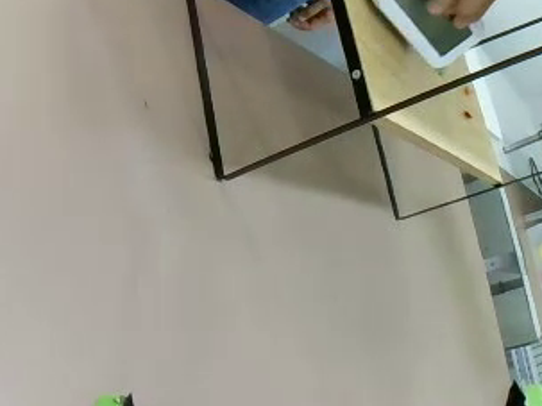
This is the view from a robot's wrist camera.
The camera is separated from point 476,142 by 771 millimeters.
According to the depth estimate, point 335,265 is 694 millimeters from the camera.
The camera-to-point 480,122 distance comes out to 840 millimeters.
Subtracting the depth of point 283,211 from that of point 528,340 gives 1553 millimeters.
